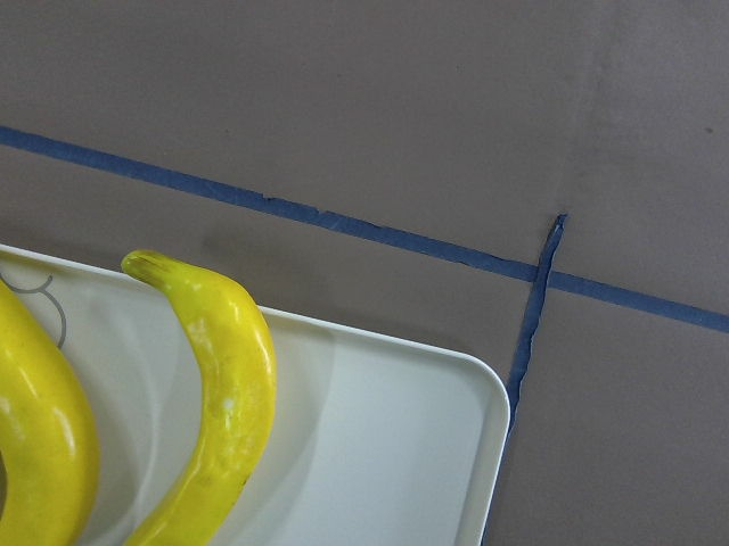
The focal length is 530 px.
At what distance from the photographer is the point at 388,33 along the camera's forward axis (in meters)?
0.30

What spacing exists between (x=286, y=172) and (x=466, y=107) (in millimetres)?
111

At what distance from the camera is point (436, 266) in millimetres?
307

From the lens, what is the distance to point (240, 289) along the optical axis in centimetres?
26.9

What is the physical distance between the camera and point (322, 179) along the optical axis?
303 mm

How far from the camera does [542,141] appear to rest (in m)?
0.31

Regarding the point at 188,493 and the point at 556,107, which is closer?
the point at 188,493

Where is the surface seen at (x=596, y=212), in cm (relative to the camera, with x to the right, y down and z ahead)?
(13.7, -3.8, 31.3)

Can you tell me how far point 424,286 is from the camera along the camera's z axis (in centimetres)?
30.7

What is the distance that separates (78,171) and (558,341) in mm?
292

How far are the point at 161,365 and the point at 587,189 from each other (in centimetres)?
26.6

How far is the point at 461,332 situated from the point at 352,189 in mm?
105

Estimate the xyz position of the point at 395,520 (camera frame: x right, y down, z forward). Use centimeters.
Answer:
(1.8, 14.1, 30.4)

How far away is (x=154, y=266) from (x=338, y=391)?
0.396ft

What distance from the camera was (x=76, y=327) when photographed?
0.29m

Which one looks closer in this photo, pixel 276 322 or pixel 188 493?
pixel 188 493

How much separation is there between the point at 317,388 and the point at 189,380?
72 millimetres

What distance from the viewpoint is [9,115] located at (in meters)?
0.29

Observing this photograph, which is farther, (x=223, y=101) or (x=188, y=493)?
(x=223, y=101)

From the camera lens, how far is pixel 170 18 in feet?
0.98

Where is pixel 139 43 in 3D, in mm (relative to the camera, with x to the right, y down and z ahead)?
(-127, -131, 297)
